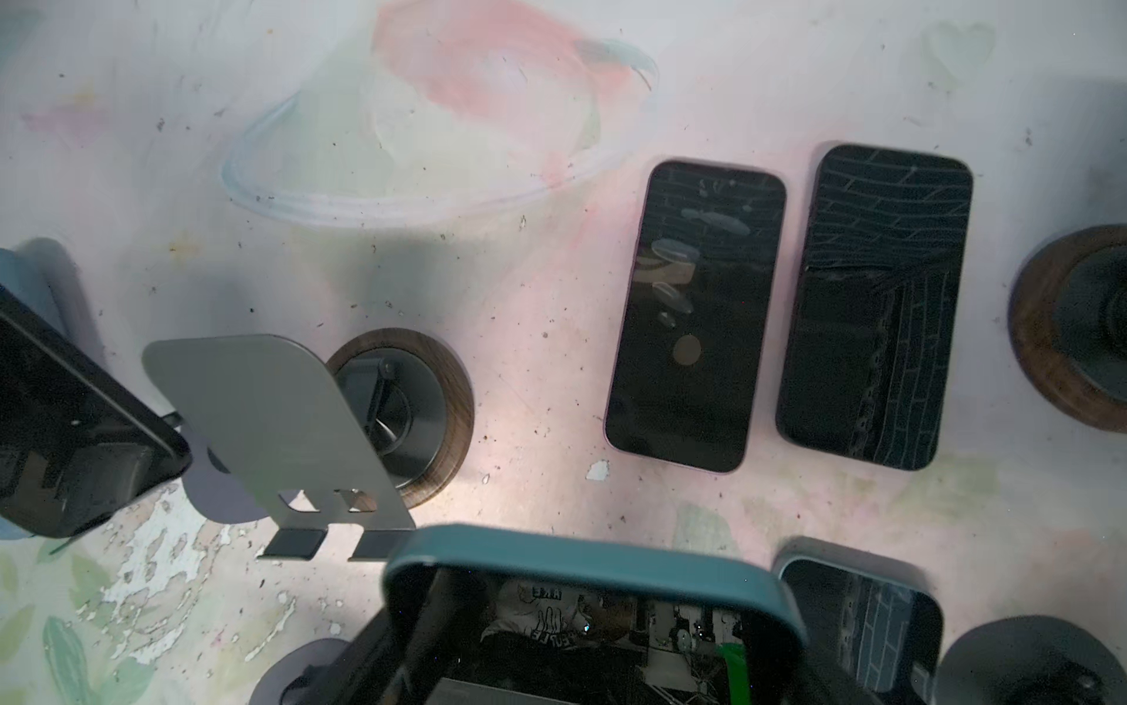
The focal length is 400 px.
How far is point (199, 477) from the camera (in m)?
0.229
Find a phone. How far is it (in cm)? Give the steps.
Pixel: (690, 341)
Endpoints: (669, 461), (723, 166)
Span in pixels = sqrt((723 - 669)^2 + (461 - 166)^2) = 300 px
Physical span ≈ 14.7 cm
Distance = focal length * physical span / span in pixels = 400 * 14.7 / 300 = 19.6 cm
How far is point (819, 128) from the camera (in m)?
0.218
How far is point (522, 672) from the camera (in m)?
0.073
